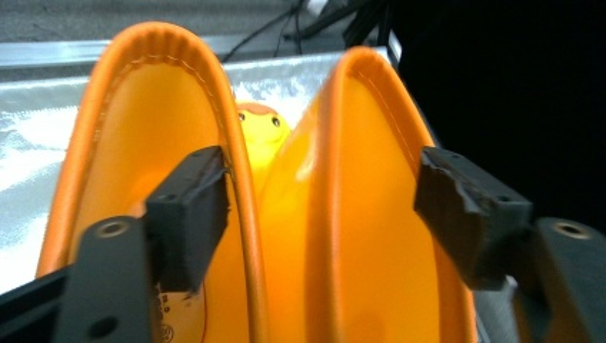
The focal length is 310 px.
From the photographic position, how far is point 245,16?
4.199ft

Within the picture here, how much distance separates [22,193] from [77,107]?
0.234 feet

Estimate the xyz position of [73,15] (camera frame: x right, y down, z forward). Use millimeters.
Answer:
(-783, -535, 1049)

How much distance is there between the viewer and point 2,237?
19.7 centimetres

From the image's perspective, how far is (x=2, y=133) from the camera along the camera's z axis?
212 mm

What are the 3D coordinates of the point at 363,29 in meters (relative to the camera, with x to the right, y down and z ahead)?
(0.261, -0.615, 1.335)

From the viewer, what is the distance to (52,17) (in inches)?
40.22

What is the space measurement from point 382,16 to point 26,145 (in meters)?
1.365

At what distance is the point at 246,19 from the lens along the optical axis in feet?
4.191

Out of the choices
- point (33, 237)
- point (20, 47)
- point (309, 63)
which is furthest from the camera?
point (20, 47)

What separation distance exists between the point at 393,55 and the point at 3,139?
1.524m

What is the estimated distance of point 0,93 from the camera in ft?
0.710

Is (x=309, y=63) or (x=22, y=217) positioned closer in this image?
(x=22, y=217)

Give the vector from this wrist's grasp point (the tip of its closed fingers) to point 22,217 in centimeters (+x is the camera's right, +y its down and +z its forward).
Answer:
(-19.0, 3.5, 9.6)

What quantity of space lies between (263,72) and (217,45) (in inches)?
39.68

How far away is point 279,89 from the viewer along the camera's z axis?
1.046 ft

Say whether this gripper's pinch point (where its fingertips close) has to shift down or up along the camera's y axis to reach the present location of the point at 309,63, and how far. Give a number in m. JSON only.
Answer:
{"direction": "up", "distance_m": 0.112}

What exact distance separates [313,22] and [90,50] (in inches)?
35.01

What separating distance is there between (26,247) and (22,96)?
0.108 m

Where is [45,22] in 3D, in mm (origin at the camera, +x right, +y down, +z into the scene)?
(-847, -491, 1011)

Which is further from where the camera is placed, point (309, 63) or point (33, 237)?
point (309, 63)

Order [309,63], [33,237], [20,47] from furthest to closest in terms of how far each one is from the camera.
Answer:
[20,47], [309,63], [33,237]

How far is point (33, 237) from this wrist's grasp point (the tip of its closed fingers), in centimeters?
21.1

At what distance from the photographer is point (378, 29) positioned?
1.360m

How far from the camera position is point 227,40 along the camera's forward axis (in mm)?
1215
